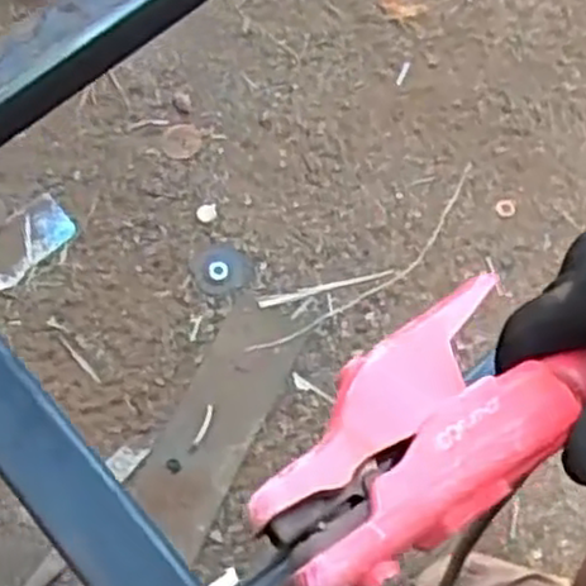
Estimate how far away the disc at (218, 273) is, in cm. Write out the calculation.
Opposite edges: (192, 271), (252, 271)
Physical span ≈ 9.5 cm
Span in the image = 252 - 192 = 60 px
Focal length ≈ 900 px
Depth = focal length · physical span / span in the image = 900 · 9.5 / 60 = 142.5 cm
